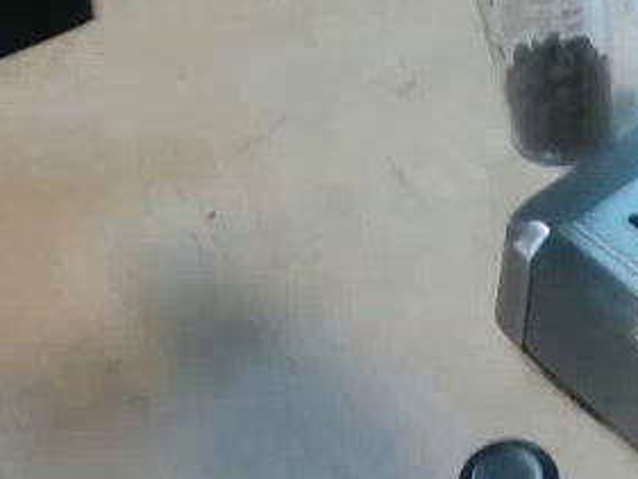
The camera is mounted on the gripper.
[INFO] measured depth of the spot at pixel x=611, y=250: 15.6 inches
[INFO] the spot at pixel x=389, y=364 depth: 18.2 inches
[INFO] depth of the spot at pixel x=89, y=443: 18.5 inches
[INFO] the spot at pixel x=187, y=380 distance to camera: 18.9 inches
[INFO] the spot at pixel x=160, y=166 distance from viewpoint: 22.4 inches
